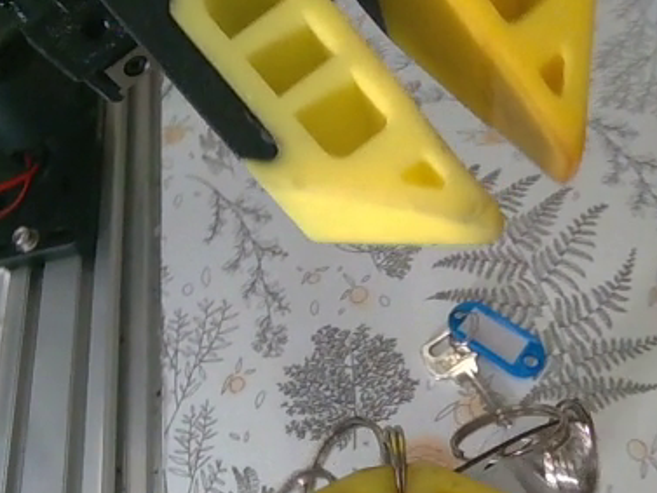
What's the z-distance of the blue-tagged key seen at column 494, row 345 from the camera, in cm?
30.6
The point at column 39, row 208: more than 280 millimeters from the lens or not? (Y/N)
Y
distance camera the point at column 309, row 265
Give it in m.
0.353
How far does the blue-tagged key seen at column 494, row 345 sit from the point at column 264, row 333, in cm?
11.1
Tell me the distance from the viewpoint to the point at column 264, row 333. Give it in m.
0.338
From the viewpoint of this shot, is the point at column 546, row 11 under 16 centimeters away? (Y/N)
Y
